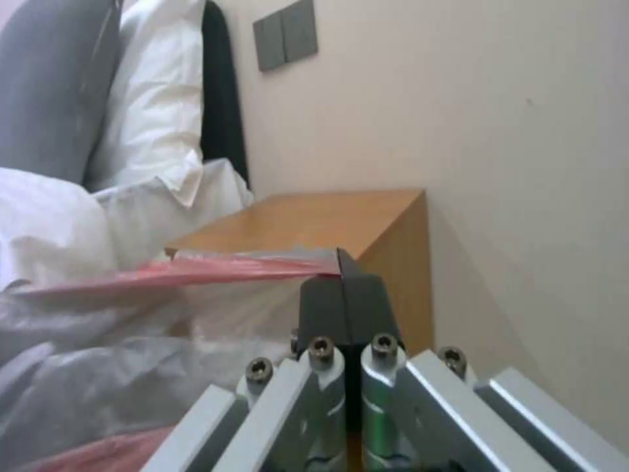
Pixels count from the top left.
<question>How much further away from here is the spot at pixel column 317, row 202 than the spot at pixel column 388, row 244?</question>
<answer>about 209 millimeters</answer>
<question>Quick one: depth of the spot at pixel column 289, row 100?</question>
<answer>about 786 millimeters</answer>
<question>Which is the closer of the two, the spot at pixel column 542, row 94 or the spot at pixel column 547, row 373?</question>
<answer>the spot at pixel column 542, row 94</answer>
<question>What's the camera's distance to the spot at pixel column 555, row 195?</question>
<answer>about 541 millimeters</answer>
<question>From where this photo was taken, how far away is the spot at pixel column 311, row 208?</question>
<answer>about 663 millimeters</answer>
